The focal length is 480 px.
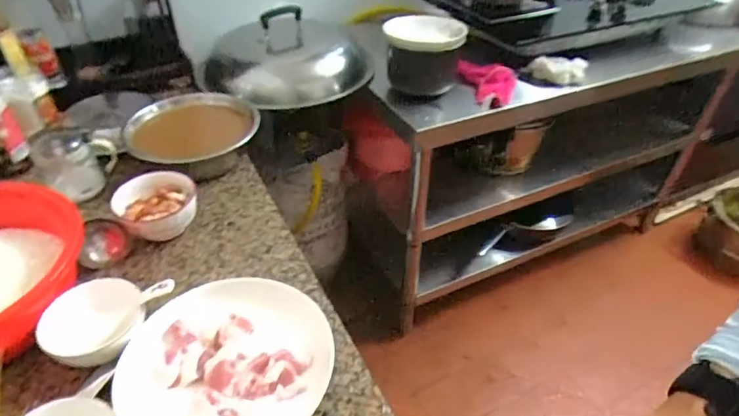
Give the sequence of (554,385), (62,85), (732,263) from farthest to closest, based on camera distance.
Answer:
(732,263) → (554,385) → (62,85)

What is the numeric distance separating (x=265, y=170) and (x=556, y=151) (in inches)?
31.40

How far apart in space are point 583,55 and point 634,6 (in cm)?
26.0

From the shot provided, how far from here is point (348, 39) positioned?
4.171ft

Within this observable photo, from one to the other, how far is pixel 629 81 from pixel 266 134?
3.085 feet

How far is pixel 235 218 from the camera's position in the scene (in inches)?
30.45

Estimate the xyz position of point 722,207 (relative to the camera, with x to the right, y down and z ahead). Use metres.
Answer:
(1.326, -0.004, 1.810)

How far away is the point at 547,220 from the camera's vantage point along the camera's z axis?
1.524 m

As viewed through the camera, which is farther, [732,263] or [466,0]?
[732,263]

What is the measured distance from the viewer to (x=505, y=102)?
3.382 feet

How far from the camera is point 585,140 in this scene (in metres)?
1.339

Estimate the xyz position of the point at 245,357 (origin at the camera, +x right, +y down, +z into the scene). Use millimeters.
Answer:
(-143, 173, 555)

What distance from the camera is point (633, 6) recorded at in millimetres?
1260

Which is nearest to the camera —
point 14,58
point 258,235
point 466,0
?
point 258,235

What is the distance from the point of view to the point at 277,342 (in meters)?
0.573

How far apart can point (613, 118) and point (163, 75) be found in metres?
1.167

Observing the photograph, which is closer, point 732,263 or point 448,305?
point 448,305

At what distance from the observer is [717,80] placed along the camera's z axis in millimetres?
1468

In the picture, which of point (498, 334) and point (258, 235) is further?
point (498, 334)

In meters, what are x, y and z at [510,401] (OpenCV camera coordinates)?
(0.395, 0.545, 1.352)

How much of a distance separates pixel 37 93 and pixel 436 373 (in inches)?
46.88

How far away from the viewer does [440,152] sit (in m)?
1.090

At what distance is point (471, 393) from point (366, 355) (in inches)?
12.61
